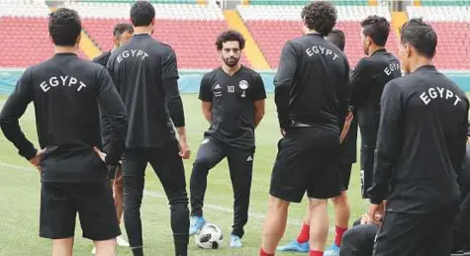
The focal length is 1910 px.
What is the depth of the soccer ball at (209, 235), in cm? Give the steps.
Opposite edges: (195, 236), (223, 236)
Real size ≈ 25.4 cm
Apparent size = 223 - 195 = 28 px
Distance from the camera = focal length × real size / apparent size = 1910 × 25.4 / 28 = 1732.6 cm
